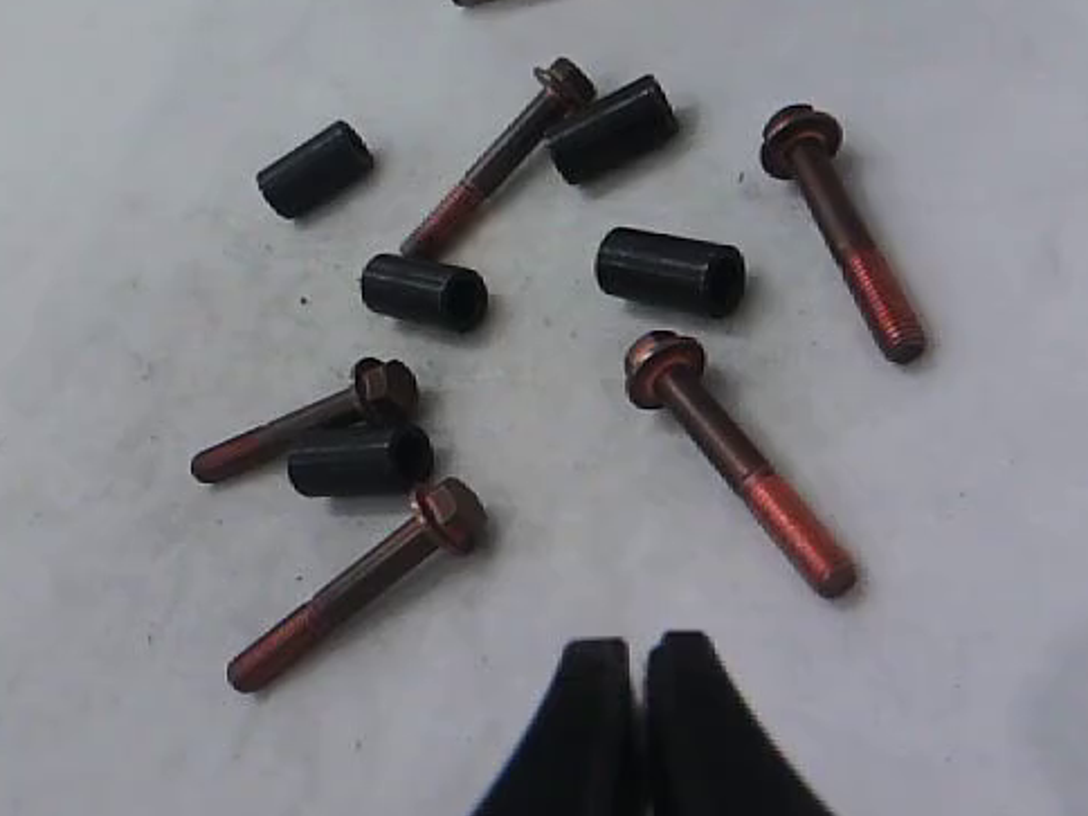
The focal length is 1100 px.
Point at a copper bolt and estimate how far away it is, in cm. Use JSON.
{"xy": [450, 518], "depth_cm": 24.6}
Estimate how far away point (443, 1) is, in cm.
39.0
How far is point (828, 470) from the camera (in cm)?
22.8
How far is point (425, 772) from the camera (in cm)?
23.3
